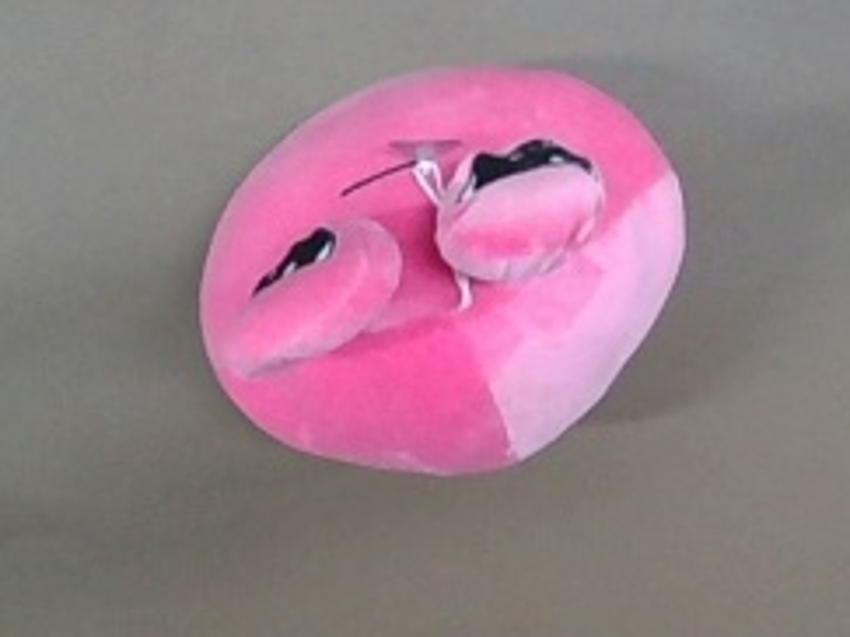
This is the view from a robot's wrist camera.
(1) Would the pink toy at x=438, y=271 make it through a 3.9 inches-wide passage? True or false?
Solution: false
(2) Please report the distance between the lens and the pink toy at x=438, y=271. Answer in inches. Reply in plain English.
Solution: I'd estimate 17.4 inches.
